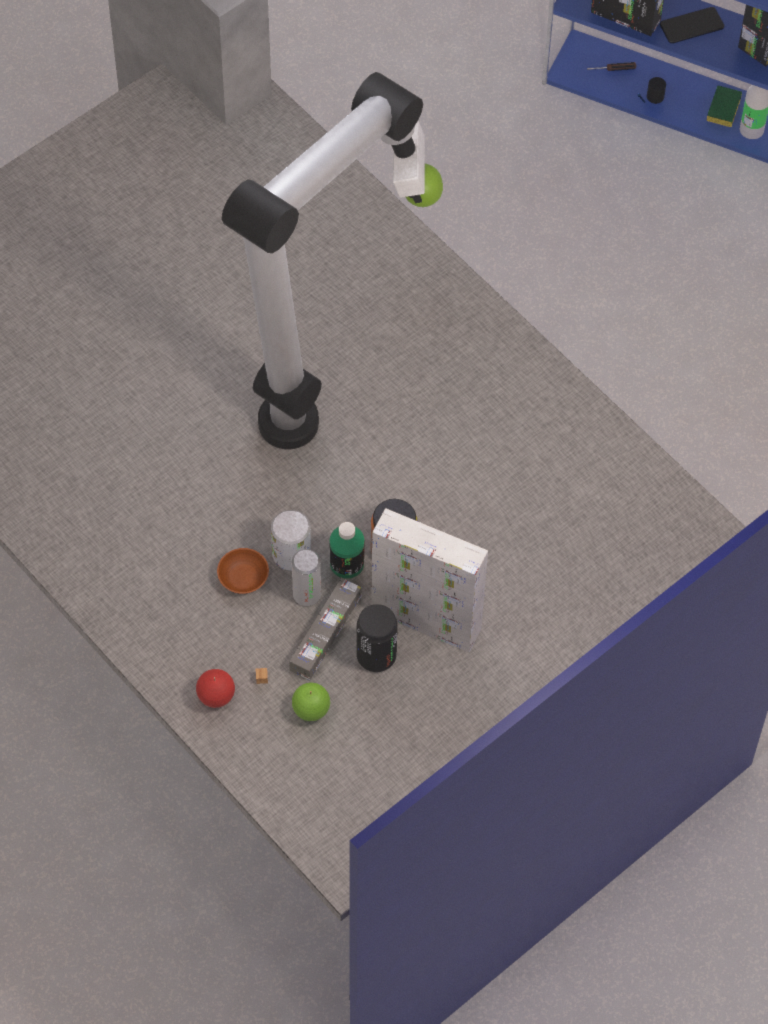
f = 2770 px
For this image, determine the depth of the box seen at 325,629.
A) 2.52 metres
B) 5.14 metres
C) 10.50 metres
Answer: B
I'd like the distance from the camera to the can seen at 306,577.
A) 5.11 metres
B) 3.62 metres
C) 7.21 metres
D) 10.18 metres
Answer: A
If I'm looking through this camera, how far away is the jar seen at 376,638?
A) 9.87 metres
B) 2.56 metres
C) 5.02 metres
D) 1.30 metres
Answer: C
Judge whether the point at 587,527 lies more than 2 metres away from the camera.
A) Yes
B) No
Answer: A
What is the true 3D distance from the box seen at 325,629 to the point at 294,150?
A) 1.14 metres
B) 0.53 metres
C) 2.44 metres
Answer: A
